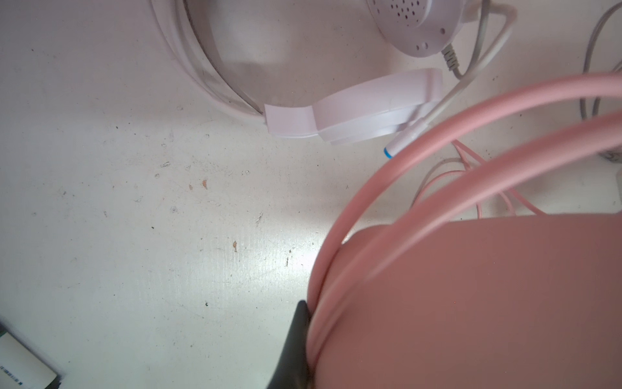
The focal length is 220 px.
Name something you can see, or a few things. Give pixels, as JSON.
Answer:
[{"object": "pink headband", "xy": [454, 303]}]

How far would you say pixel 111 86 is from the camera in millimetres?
174

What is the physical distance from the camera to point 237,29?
186 millimetres

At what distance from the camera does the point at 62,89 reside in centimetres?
16.7

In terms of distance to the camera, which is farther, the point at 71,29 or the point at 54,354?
the point at 54,354

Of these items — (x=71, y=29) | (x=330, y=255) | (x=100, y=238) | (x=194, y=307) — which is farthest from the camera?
(x=194, y=307)

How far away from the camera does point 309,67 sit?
205 millimetres

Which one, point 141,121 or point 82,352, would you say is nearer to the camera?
point 141,121

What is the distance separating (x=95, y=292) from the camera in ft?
0.65

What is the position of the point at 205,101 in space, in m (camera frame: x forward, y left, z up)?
(0.191, 0.094, 0.074)

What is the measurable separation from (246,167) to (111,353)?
0.21 meters

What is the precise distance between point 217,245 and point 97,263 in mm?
100

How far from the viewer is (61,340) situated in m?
0.20

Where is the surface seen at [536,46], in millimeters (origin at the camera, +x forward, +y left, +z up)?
(258, -267, 161)

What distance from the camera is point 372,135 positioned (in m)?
0.14

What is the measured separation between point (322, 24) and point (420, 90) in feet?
0.42

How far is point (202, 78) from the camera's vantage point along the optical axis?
0.19 meters

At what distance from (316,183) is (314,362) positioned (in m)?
0.17
